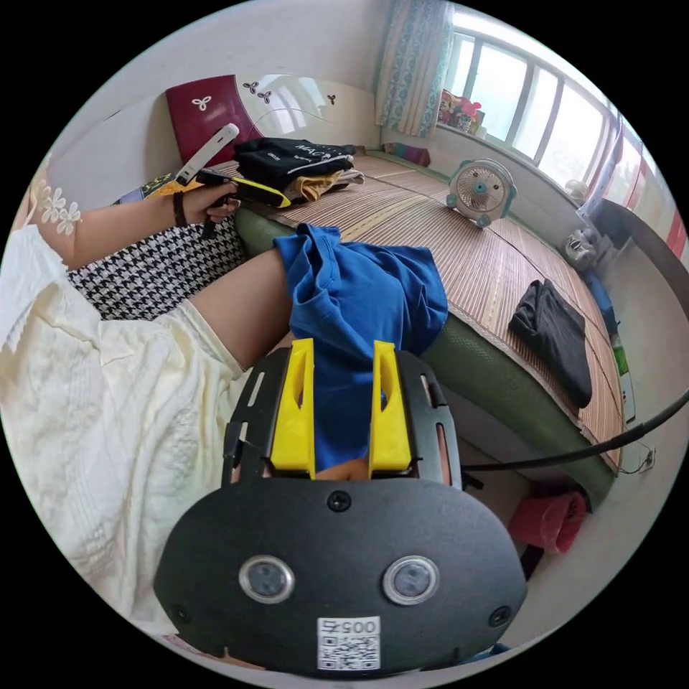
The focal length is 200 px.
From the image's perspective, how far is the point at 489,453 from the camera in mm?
753

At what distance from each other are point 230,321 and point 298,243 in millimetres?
211

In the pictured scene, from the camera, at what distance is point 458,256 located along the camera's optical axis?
57.1cm

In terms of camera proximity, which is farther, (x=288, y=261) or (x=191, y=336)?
(x=288, y=261)

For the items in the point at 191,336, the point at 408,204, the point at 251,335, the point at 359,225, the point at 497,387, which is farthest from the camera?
the point at 408,204

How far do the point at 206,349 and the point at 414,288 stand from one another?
1.404 feet

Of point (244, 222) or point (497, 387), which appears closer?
point (497, 387)

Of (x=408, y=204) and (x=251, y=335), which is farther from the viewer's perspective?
(x=408, y=204)

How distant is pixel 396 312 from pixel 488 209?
0.880 meters

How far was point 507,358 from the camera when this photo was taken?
1.290 ft

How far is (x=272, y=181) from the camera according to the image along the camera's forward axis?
0.488m

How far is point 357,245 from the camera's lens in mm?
483

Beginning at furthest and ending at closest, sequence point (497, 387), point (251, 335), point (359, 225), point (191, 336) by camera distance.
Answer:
point (359, 225) → point (497, 387) → point (251, 335) → point (191, 336)

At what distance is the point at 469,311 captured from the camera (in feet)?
1.469

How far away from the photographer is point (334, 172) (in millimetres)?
600

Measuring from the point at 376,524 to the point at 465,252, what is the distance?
2.580 ft

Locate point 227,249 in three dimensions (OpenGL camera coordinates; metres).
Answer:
(-0.439, 0.361, -0.609)

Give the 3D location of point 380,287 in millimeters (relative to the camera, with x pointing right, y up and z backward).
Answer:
(67, 117, -375)

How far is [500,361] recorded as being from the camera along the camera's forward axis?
1.307ft

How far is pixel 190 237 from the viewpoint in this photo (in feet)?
1.540

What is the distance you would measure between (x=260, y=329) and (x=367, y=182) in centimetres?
99.5

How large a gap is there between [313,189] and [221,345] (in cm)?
65.4

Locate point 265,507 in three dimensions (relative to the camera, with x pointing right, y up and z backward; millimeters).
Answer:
(-22, -44, -42)
